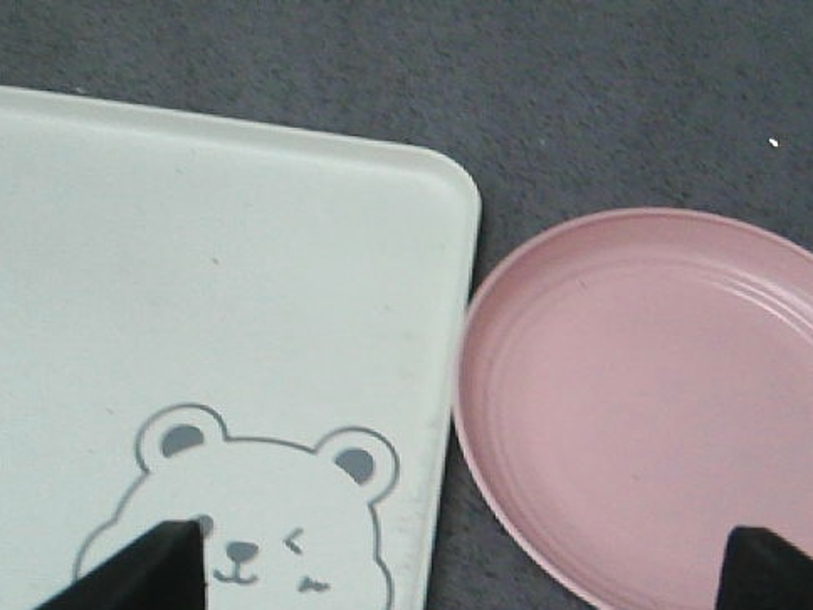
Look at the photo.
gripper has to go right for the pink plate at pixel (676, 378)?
Yes.

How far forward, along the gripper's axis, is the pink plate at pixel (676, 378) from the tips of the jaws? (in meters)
0.24

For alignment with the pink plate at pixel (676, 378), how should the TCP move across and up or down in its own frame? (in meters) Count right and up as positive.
[0.09, -0.06]

